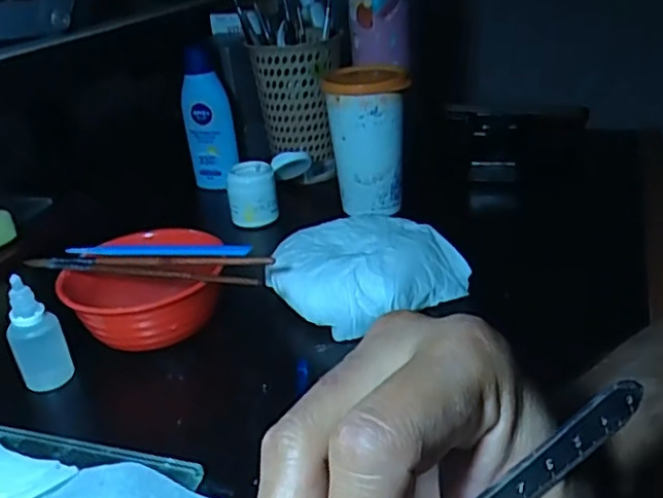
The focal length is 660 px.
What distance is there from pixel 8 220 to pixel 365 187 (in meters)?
0.318

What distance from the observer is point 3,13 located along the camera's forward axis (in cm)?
52.6

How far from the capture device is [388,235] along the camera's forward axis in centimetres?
47.0

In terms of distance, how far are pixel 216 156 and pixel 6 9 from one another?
0.227 m

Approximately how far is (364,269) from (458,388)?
0.888 ft

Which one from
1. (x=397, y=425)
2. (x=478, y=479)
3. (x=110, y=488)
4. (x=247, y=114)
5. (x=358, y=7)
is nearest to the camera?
(x=397, y=425)

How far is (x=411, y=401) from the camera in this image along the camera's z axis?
0.511 ft

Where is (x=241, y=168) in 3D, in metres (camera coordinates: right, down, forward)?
(-0.081, -0.073, 0.588)

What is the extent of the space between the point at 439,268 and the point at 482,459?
0.947 ft

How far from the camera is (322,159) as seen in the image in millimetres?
678

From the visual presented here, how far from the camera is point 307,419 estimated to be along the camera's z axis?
0.561 ft

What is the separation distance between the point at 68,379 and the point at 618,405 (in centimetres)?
35.5

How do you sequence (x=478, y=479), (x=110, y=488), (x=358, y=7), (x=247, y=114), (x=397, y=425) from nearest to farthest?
1. (x=397, y=425)
2. (x=478, y=479)
3. (x=110, y=488)
4. (x=358, y=7)
5. (x=247, y=114)

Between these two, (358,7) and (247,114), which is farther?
(247,114)

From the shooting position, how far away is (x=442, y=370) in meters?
0.164

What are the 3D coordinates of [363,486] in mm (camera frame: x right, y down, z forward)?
(7, 53, 148)

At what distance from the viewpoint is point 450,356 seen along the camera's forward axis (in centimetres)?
16.7

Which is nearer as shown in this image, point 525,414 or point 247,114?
point 525,414

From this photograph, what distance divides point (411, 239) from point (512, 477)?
0.305 m

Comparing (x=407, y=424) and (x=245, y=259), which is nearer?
(x=407, y=424)

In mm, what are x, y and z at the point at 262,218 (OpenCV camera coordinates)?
(-63, -27, 593)

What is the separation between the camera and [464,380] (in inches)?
6.46

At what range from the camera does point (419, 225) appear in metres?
0.485
